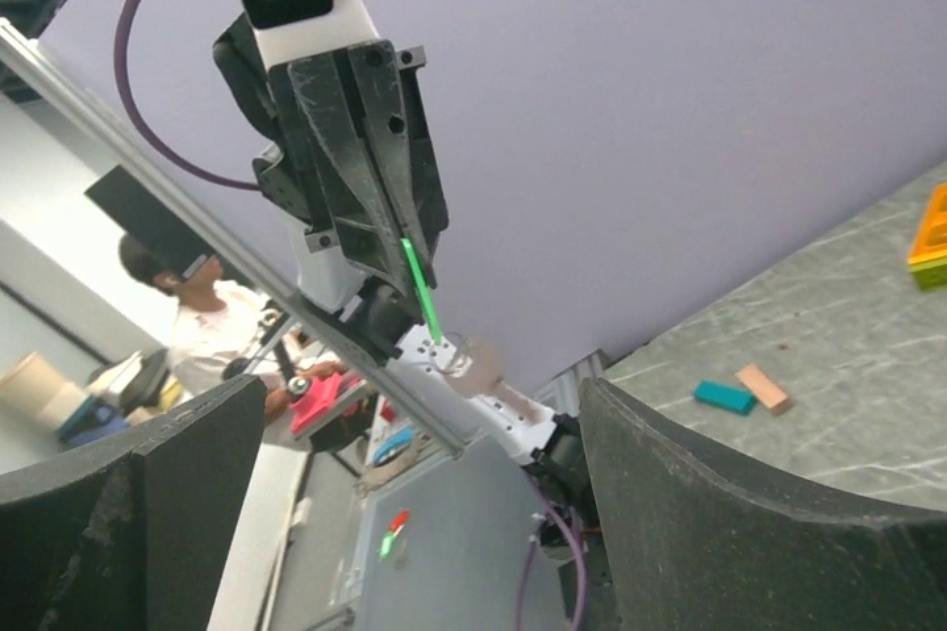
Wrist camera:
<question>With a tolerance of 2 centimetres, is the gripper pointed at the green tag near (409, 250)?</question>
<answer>nope</answer>
